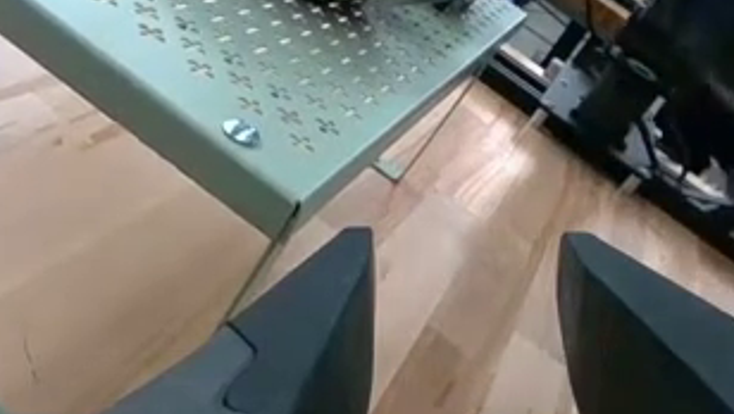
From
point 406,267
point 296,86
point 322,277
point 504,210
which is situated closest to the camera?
point 322,277

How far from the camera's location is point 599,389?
9.0 cm

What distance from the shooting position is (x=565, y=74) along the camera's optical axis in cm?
88.2

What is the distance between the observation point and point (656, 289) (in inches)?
3.35

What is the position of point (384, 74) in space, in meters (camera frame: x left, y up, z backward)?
(-0.006, 0.046, -0.266)

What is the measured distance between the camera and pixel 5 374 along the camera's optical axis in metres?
0.28

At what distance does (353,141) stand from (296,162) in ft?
0.10

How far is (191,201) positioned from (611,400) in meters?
0.34

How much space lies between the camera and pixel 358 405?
0.09 m

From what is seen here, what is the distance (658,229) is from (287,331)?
73.6 cm

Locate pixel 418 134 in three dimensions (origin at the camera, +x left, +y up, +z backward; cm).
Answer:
(-4.2, 5.9, -62.3)

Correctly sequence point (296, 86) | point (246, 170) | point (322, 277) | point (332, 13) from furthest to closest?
point (332, 13)
point (296, 86)
point (246, 170)
point (322, 277)

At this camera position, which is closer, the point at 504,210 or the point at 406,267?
the point at 406,267

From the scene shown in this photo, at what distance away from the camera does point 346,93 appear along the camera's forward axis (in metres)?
0.24

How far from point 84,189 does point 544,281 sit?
308mm

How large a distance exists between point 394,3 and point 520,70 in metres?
0.54

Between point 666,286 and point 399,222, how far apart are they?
1.331 ft

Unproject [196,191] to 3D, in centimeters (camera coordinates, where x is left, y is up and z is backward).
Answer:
(8.8, 0.9, -41.0)

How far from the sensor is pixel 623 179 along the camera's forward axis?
837 millimetres

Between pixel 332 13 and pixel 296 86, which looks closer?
pixel 296 86

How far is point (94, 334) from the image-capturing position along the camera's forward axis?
0.31m

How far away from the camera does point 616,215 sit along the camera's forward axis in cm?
71.3
